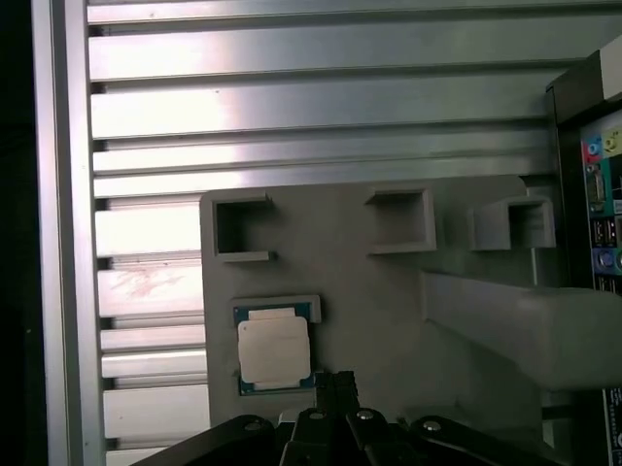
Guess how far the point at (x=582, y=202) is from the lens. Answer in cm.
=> around 24.5 centimetres
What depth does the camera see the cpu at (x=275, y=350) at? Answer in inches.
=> around 9.3 inches
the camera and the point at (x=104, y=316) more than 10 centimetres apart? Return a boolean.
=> true
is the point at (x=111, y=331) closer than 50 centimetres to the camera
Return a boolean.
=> true
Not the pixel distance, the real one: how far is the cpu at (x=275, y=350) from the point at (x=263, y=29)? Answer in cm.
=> around 21.5 centimetres
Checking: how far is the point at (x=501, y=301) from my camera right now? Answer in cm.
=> around 14.3 centimetres
